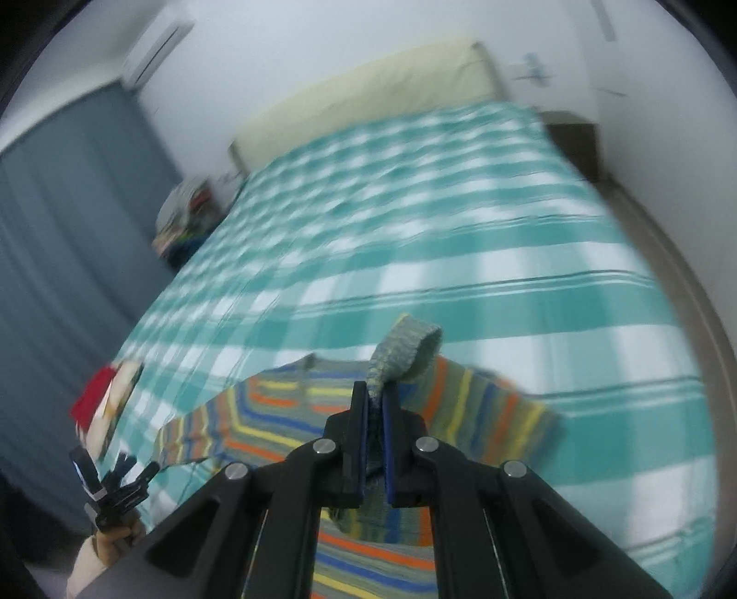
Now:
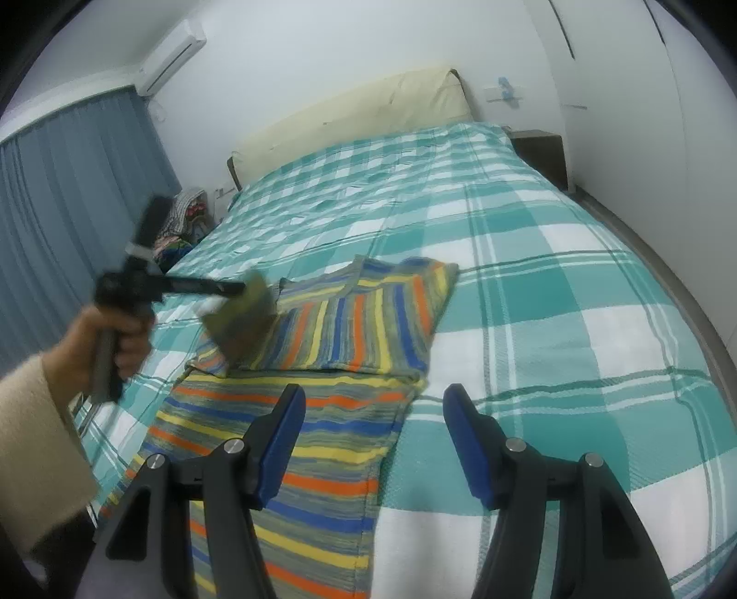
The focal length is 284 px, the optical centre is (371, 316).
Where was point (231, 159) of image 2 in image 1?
[233, 145]
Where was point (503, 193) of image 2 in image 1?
[567, 245]
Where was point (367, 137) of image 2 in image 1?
[382, 118]
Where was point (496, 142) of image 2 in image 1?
[530, 132]
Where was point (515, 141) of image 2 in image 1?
[547, 127]
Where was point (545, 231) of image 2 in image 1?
[621, 341]
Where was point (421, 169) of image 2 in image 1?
[452, 167]
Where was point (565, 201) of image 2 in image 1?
[637, 271]
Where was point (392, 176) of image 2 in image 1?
[417, 172]
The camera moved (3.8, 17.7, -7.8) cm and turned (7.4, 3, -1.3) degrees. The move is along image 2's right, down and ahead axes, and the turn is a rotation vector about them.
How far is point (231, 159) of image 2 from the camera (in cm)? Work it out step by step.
Match in image 1: (233, 145)
Lens distortion: too large to triangulate
Estimated depth ≈ 174.0 cm
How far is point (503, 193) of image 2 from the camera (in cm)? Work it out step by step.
Match in image 1: (567, 245)
Lens distortion: too large to triangulate
Estimated depth ≈ 45.9 cm
